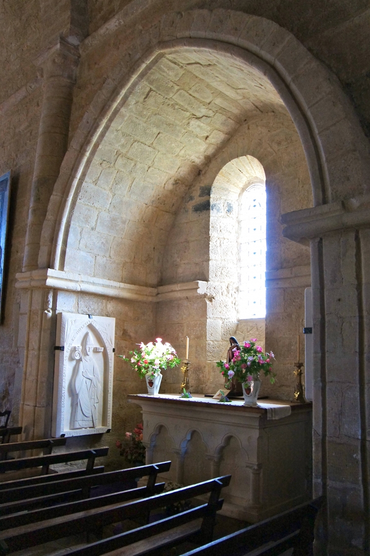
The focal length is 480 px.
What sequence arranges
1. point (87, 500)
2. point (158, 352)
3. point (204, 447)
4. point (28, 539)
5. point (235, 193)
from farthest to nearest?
point (235, 193) > point (158, 352) > point (204, 447) > point (87, 500) > point (28, 539)

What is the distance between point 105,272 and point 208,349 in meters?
1.68

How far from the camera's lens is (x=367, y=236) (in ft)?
10.3

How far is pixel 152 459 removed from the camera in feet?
17.0

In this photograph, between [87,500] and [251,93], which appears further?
[251,93]

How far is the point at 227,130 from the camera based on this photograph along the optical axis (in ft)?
20.3

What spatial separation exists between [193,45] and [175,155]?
1.79m

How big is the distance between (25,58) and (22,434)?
5.43 meters

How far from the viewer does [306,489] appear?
14.9 ft

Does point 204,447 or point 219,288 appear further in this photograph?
point 219,288

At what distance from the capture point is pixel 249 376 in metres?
4.43

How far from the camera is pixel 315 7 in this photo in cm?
379

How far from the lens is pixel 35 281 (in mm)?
5695

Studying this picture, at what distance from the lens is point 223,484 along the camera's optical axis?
333 centimetres

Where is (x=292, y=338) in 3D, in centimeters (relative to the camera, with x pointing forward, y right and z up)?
(507, 114, -64)

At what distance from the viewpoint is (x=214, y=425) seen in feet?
15.0

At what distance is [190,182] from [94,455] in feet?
13.3

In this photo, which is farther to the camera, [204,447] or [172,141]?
[172,141]

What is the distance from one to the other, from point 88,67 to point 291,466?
5.26m

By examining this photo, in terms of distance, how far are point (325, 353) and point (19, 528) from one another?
247cm

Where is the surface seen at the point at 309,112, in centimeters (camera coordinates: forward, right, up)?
(351, 92, 122)

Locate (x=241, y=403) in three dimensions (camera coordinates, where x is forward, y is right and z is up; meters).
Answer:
(4.51, 0.53, -1.19)

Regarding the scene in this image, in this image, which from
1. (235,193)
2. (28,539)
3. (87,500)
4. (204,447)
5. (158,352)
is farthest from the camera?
(235,193)
